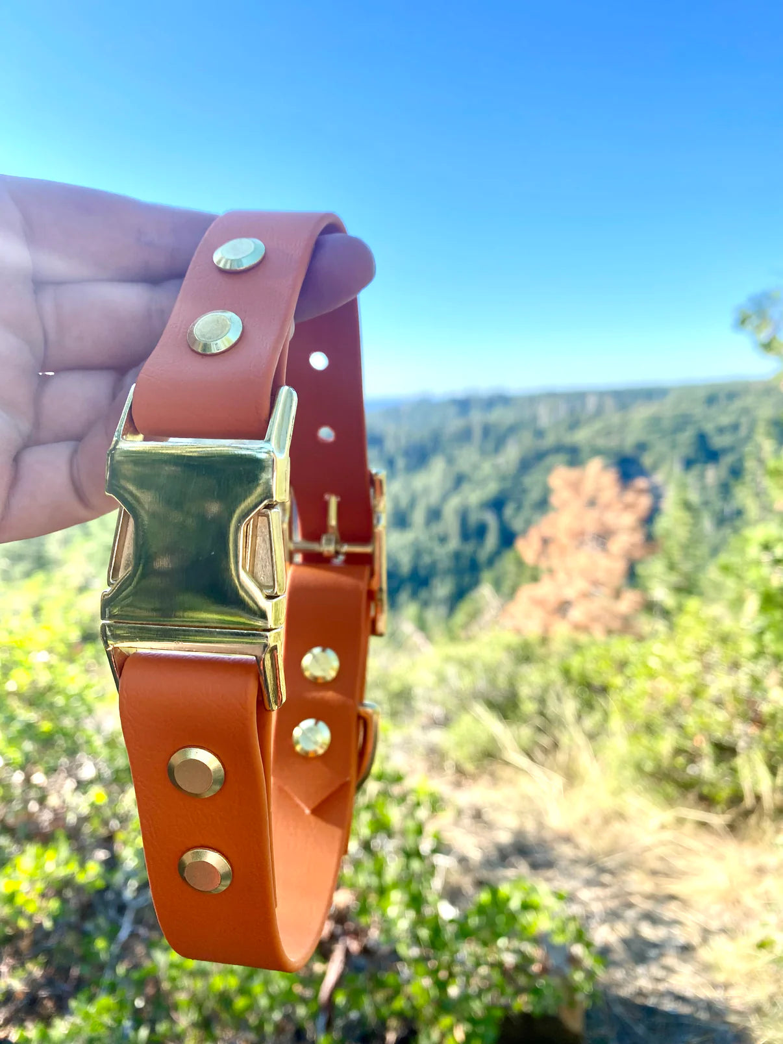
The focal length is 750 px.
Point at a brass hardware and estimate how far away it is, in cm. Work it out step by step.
Position in the image: (202, 544)
Opposite edges: (195, 650), (204, 441)
Span in the image = √((204 − 195)² + (650 − 441)²) = 209 px
Physical span ≈ 3.6 cm
Distance from the camera = focal length × physical span ÷ span in the image = 750 × 3.6 ÷ 209 = 12.9 cm
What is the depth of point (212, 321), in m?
0.141
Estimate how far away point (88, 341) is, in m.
0.180
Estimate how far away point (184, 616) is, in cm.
12.8
